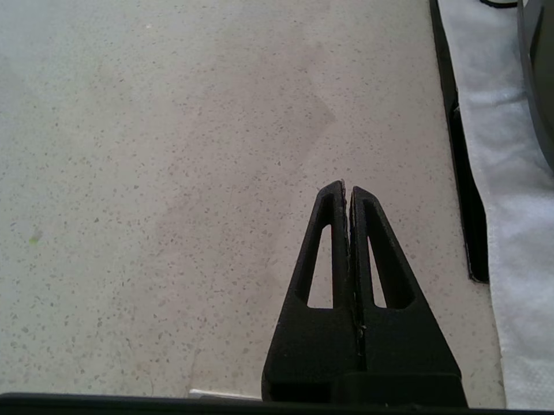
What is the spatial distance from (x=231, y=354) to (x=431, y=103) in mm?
328

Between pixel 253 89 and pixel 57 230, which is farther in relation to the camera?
pixel 253 89

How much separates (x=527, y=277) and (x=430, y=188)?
0.368 feet

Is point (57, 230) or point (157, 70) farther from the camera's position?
point (157, 70)

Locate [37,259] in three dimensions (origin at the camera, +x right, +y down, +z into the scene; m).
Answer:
(-0.211, 0.046, 0.346)

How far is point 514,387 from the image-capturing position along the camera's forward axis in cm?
26.0

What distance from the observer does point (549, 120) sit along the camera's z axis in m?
0.303

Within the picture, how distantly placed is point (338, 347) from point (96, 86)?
1.534ft

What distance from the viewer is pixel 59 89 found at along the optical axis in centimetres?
45.3

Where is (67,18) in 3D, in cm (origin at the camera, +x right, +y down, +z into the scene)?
(-27.8, -25.3, 52.3)

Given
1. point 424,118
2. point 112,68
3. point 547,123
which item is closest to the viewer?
point 547,123

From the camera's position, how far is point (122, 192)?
14.66 inches

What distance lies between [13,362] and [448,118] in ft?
1.490

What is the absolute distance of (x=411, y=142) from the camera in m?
0.377

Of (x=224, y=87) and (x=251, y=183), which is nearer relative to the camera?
(x=251, y=183)

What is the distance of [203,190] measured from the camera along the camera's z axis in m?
0.367

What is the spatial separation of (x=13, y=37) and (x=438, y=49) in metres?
0.540

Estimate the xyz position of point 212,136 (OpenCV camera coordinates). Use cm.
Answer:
(-6.7, -7.4, 40.0)

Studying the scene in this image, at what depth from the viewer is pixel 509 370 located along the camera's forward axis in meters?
0.266

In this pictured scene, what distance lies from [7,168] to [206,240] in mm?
230

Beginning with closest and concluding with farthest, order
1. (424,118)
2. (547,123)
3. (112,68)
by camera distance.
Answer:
(547,123) → (424,118) → (112,68)

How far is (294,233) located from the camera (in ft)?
1.099

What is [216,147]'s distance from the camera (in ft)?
1.286
